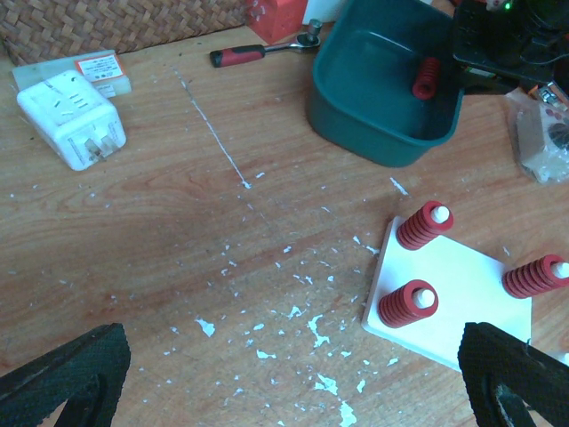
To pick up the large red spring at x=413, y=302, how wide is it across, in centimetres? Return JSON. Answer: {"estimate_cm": 2.8}
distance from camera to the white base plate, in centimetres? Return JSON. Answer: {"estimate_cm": 34.2}
